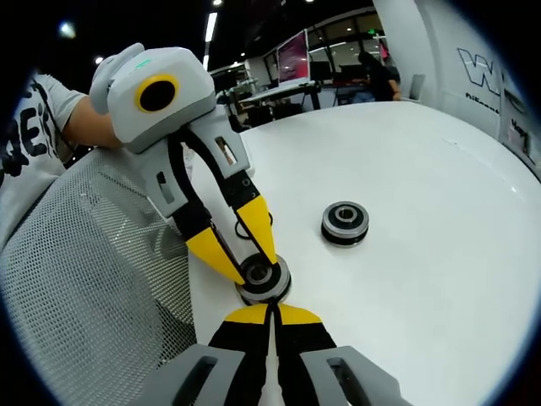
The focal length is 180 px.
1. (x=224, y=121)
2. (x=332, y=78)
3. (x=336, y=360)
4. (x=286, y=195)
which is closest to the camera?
(x=336, y=360)

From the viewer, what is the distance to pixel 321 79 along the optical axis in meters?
1.927

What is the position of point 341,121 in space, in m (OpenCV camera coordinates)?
(0.191, -0.263, 0.425)

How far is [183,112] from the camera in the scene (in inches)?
3.16

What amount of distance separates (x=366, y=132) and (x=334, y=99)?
1.697m

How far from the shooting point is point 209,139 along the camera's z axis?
0.108 meters

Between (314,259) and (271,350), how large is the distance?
8.2 centimetres

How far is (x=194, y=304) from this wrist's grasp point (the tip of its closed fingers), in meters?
0.077

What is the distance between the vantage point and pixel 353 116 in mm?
453

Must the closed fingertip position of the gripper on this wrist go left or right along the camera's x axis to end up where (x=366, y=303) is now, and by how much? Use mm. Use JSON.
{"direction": "right", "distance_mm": 63}

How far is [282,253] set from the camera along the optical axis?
0.158 meters

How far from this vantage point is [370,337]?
0.085m

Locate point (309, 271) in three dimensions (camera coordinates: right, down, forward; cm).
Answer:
(3.0, 4.5, 13.8)

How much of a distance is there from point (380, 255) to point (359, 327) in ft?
0.211

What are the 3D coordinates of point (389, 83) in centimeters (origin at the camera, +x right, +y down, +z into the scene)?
(121.9, -138.2, 118.2)

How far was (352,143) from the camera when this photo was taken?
0.298m

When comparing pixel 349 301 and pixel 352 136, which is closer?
pixel 349 301

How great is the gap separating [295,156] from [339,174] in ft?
0.332

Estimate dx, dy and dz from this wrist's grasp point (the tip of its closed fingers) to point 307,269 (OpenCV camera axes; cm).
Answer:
(2.4, -1.8, 1.4)

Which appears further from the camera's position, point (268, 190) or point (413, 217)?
point (268, 190)

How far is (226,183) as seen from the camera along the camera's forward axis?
0.385ft

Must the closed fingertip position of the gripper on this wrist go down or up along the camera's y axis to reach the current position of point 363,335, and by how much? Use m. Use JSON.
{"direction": "down", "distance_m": 0.018}

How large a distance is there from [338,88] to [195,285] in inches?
84.11

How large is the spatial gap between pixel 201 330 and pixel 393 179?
10.64 inches

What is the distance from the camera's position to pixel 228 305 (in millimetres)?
130

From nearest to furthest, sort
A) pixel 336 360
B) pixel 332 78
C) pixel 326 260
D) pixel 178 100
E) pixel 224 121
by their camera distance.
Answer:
pixel 336 360 < pixel 178 100 < pixel 224 121 < pixel 326 260 < pixel 332 78

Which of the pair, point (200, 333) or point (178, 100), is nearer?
point (178, 100)
